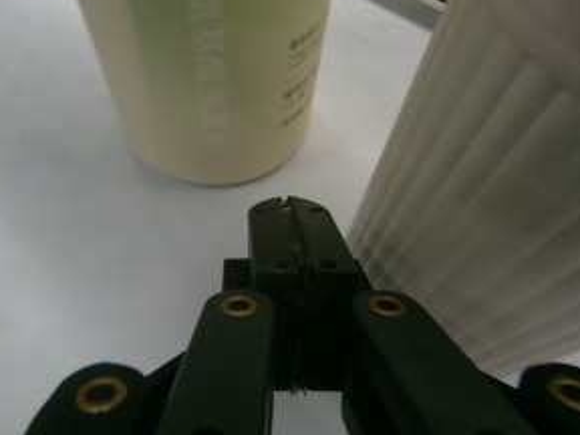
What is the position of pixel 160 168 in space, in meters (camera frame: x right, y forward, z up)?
(-0.049, 0.162, 0.019)

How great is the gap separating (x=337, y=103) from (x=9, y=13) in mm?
176

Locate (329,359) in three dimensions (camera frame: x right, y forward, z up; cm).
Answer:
(0.7, 8.3, -2.6)

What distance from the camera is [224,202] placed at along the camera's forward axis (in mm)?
165

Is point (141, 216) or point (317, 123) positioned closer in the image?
point (141, 216)

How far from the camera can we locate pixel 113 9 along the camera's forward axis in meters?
0.104

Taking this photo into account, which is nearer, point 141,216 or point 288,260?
point 288,260

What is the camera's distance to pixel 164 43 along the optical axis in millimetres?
108

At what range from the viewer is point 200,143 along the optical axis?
0.142m

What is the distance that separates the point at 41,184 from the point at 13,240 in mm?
25

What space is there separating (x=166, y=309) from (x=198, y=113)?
0.064 meters

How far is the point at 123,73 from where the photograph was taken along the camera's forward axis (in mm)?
125

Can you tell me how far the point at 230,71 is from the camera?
0.118 m

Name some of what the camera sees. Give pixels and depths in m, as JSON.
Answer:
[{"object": "green bottle", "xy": [224, 67], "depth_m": 0.116}]

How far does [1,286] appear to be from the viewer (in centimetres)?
14.0

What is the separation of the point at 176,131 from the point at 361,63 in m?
0.110

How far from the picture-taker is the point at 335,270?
0.267 ft

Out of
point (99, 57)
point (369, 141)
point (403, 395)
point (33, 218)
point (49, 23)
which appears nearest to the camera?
point (403, 395)
